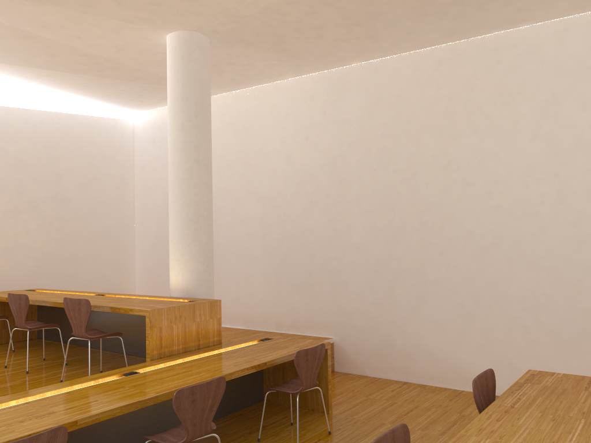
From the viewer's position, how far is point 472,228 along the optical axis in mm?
4941

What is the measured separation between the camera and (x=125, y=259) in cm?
794

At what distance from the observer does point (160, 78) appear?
21.0 feet

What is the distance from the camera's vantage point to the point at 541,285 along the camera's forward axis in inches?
180

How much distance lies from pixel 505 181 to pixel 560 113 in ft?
2.42

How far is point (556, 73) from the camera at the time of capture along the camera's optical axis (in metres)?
4.54

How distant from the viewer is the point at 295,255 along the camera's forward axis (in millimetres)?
6202

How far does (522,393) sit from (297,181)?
3.90 m

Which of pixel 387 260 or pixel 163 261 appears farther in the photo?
pixel 163 261

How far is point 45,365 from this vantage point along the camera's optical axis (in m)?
4.77

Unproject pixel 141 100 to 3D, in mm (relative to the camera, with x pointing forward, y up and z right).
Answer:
(7383, 1744, -2227)

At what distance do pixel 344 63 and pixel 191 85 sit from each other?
182cm

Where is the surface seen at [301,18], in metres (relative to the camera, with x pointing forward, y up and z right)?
(4.68, 1.86, 0.06)

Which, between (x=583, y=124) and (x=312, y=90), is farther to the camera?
(x=312, y=90)

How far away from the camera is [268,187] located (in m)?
6.48

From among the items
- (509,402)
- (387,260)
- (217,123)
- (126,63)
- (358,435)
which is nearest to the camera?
(509,402)

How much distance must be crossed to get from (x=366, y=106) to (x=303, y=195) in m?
1.29

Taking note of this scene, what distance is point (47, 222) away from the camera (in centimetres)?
697

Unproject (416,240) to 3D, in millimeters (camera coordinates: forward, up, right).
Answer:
(5281, -194, 1248)

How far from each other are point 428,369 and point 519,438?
3098 mm

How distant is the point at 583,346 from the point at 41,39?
19.3 ft

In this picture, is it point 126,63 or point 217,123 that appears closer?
point 126,63

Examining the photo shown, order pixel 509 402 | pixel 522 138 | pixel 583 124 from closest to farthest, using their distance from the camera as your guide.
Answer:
pixel 509 402 < pixel 583 124 < pixel 522 138
